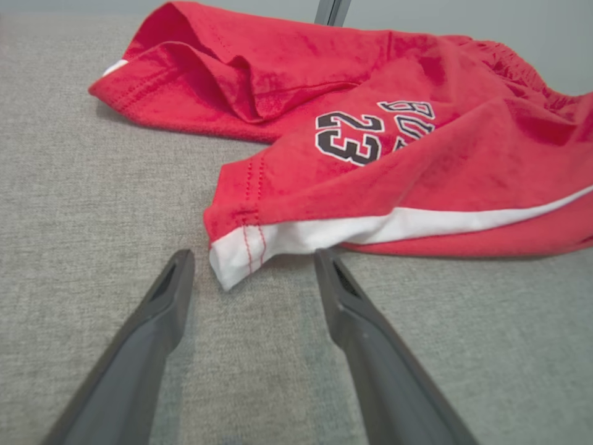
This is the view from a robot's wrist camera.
| straight-line distance the shorts at 422,161 to point 320,264 | 7.0 centimetres |
| camera distance point 168,89 minus point 320,264 | 5.7 centimetres |
| depth at the shorts at 422,161 | 13.6 centimetres |
